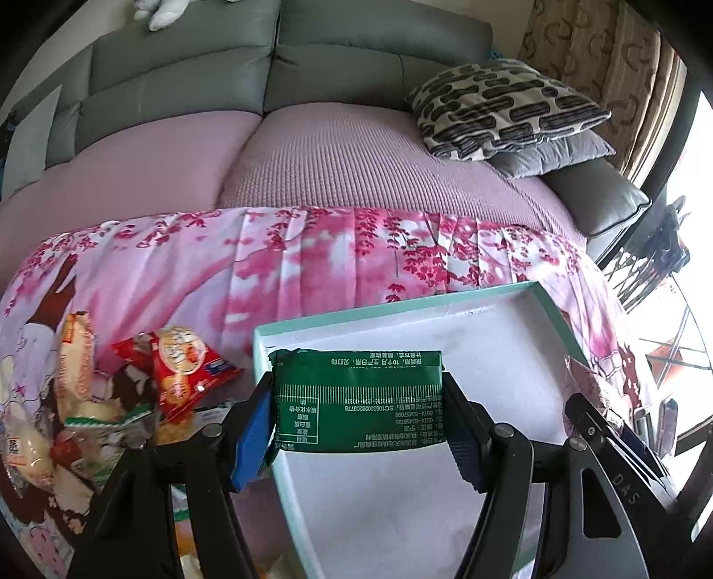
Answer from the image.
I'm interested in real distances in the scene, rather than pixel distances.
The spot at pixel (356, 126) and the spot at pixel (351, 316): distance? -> About 480 millimeters
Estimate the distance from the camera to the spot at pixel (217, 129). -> About 496 millimeters
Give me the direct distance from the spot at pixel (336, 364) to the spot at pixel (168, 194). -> About 411 millimeters
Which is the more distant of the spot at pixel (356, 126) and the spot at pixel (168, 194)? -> The spot at pixel (356, 126)
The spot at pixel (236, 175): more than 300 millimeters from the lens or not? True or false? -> True
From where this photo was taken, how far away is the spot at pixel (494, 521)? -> About 41 millimeters
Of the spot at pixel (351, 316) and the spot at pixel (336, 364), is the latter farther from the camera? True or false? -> False
